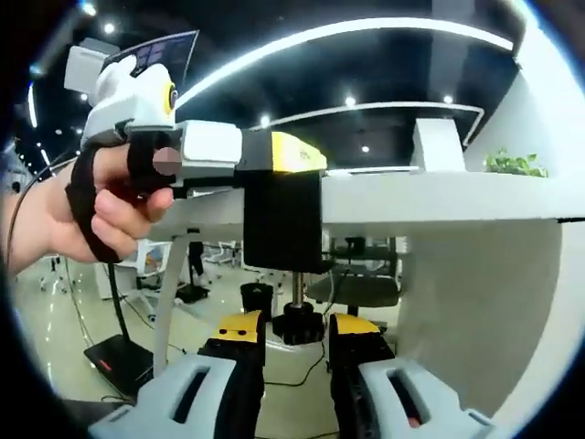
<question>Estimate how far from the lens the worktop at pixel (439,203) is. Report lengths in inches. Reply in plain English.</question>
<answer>From where the picture was taken, the worktop at pixel (439,203) is about 2.8 inches away.</answer>
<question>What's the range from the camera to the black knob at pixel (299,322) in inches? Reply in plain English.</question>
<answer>The z-distance from the camera to the black knob at pixel (299,322) is 3.9 inches.</answer>
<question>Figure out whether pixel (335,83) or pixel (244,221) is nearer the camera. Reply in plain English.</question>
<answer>Checking pixel (244,221) against pixel (335,83), the one with less depth is pixel (244,221).</answer>
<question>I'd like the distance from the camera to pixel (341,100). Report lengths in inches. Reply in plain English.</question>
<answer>Pixel (341,100) appears at a camera distance of 110.4 inches.</answer>
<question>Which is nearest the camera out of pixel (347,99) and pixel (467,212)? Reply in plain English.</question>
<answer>The nearer to the camera, of pixel (347,99) and pixel (467,212), is pixel (467,212).</answer>
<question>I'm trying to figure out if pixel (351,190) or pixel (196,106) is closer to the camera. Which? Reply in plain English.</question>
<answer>Looking at pixel (351,190) and pixel (196,106), what sits nearer the lens is pixel (351,190).</answer>
